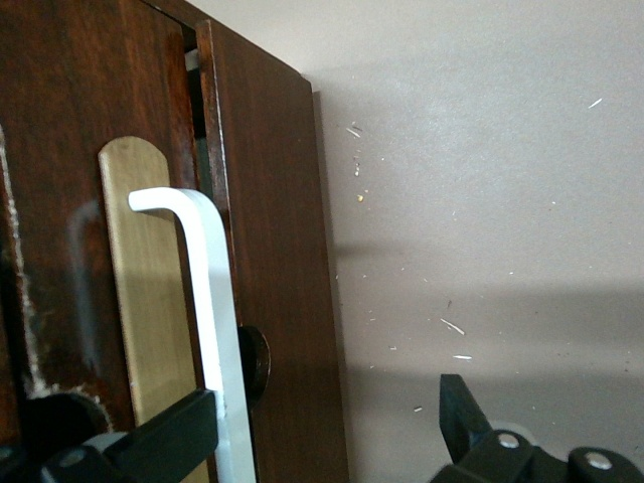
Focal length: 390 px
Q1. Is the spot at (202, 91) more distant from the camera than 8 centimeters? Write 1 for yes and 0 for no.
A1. 1

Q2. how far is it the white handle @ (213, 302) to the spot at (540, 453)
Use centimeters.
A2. 10.8 centimeters

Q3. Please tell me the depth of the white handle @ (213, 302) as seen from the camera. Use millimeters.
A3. 138 millimeters

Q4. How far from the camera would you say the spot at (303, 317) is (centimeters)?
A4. 23.4 centimeters

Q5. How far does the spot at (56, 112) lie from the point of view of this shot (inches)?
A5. 4.9 inches

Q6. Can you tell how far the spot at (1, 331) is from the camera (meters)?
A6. 0.109 meters

